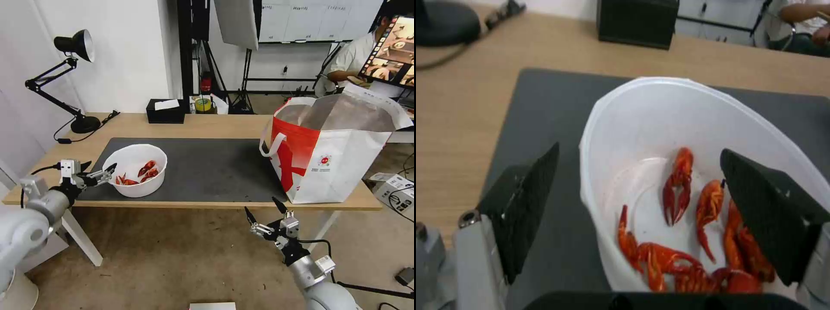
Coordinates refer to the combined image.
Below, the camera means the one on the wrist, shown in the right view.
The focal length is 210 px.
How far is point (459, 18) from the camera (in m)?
0.449
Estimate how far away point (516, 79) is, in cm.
39.8
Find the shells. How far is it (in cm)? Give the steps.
Position in the image: (679, 185)
Opposite edges: (664, 185), (690, 187)
Size in pixels = sqrt((690 - 664)^2 + (187 - 185)^2) = 26 px
Actual size: about 3.3 cm
Distance from the camera = focal length * actual size / size in pixels = 210 * 3.3 / 26 = 26.7 cm
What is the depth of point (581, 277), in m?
0.216
